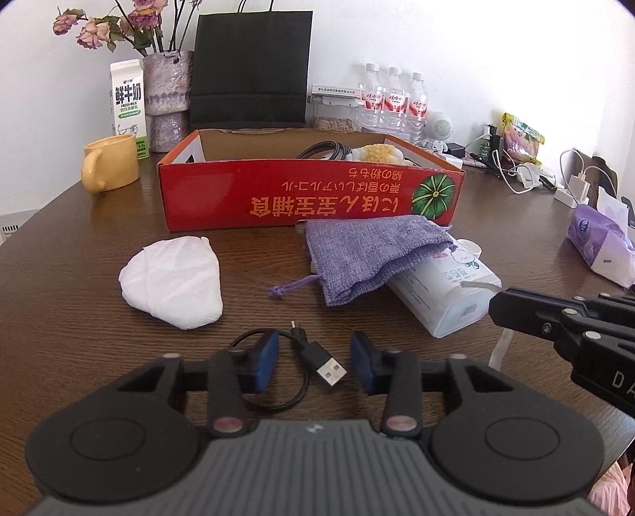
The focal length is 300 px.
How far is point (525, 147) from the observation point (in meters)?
0.733

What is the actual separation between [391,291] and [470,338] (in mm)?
72

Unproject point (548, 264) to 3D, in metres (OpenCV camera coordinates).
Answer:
(0.293, -0.001, 0.289)

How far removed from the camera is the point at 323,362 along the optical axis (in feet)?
0.497

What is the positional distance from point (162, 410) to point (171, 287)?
0.472 feet

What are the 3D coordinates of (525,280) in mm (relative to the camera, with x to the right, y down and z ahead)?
(219, 16, 254)

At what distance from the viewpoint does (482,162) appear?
0.738 meters

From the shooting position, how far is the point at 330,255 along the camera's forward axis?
0.217 m

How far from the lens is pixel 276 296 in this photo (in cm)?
20.9

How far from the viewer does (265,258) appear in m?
0.249

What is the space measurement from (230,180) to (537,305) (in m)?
0.252

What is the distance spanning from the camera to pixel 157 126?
552mm

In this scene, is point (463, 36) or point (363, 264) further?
point (463, 36)

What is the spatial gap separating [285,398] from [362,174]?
0.712ft

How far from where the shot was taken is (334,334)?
18.4 centimetres

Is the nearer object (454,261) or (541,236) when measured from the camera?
(454,261)

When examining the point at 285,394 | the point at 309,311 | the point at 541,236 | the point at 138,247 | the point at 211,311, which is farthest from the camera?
the point at 541,236

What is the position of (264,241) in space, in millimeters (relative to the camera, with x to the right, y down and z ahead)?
(-48, -21, 271)

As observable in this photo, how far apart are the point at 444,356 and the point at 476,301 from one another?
0.043 meters

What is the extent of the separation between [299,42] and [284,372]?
61.9cm

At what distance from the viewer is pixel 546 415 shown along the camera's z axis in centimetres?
4.9

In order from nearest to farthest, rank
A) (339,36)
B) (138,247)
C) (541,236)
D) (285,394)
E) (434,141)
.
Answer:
(285,394) < (138,247) < (541,236) < (339,36) < (434,141)

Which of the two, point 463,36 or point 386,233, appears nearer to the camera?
point 386,233
